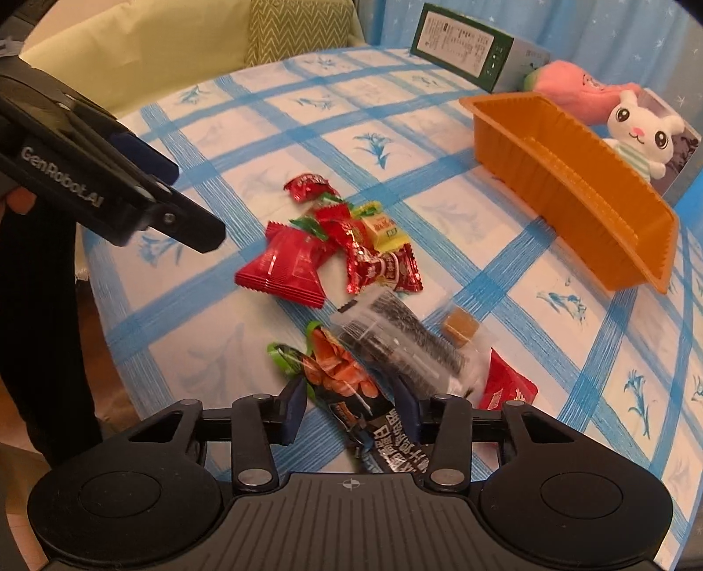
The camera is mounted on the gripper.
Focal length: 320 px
the surface at (494, 190) depth from viewpoint: 304 mm
farther item, the surface at (193, 326) vs the surface at (587, 308): the surface at (587, 308)
distance from camera to the surface at (224, 81): 364 mm
camera-to-surface at (524, 417) distance: 77 mm
dist the surface at (229, 367) to the surface at (494, 190): 296 mm
depth reading for the surface at (569, 99): 398 mm
